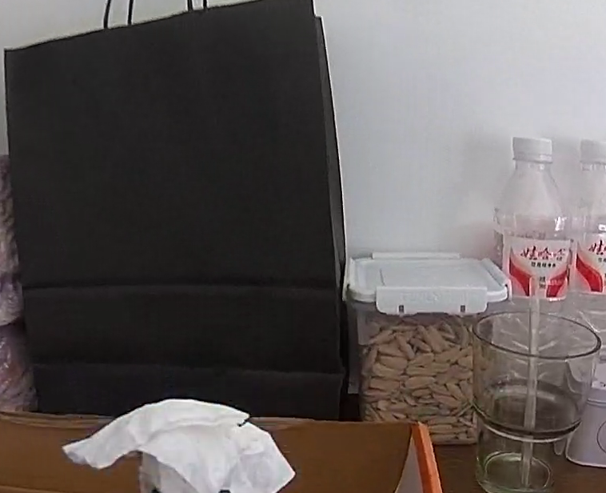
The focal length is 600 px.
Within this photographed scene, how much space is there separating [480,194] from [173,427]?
0.420 m

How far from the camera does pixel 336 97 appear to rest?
49.7cm

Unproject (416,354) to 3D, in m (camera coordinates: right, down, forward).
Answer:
(0.081, 0.074, 0.413)

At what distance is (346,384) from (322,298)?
0.074 metres

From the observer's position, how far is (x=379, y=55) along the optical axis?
19.15 inches

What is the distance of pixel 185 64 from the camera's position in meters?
0.401

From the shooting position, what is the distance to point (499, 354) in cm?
34.8

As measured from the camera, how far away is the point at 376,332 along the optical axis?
416 mm

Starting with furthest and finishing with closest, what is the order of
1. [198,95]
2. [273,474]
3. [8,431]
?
1. [198,95]
2. [8,431]
3. [273,474]

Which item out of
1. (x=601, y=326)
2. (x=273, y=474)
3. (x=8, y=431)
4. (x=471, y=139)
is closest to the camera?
(x=273, y=474)

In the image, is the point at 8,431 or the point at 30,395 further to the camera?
the point at 30,395

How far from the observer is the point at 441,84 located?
48.4 cm

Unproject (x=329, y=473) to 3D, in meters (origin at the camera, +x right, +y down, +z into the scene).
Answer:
(0.018, 0.131, 0.332)

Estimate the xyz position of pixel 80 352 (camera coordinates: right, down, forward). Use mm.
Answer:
(-177, 82, 446)

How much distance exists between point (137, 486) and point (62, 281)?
179 millimetres

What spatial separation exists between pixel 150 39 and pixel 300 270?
19.7 cm

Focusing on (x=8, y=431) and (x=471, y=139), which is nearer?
(x=8, y=431)

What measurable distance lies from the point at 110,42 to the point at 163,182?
116mm

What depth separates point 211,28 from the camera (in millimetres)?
392

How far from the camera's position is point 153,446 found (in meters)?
0.126

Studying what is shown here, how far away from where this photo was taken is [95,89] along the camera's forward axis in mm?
415

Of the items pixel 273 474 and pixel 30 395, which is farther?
pixel 30 395

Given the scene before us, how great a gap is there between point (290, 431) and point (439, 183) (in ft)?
0.874
